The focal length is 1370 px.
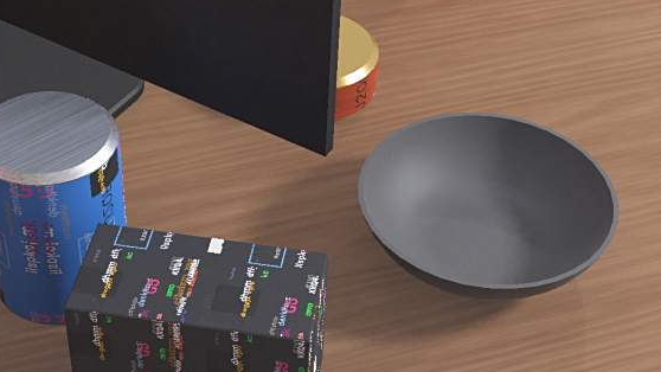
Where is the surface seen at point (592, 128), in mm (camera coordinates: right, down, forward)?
(174, -38, 904)

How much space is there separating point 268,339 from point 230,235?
0.571ft

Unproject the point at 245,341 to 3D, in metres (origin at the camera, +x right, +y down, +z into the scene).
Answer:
(-0.040, 0.074, 0.652)

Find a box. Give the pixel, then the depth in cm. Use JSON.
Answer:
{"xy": [197, 333], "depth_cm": 65.3}

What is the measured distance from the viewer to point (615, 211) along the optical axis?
2.566 feet

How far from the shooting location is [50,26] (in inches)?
31.58

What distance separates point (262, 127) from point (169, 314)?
143 mm

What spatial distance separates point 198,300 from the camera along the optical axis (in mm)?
662

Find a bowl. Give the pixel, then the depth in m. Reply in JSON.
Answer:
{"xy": [487, 205], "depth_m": 0.837}

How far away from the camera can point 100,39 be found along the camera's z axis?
78.6cm

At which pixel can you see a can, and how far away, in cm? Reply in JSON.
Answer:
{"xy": [45, 194], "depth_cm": 68.7}

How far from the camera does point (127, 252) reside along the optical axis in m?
0.684

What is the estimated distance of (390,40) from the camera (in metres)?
0.967

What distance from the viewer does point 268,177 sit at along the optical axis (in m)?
0.854

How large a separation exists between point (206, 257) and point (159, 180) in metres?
0.174

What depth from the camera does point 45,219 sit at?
0.698m
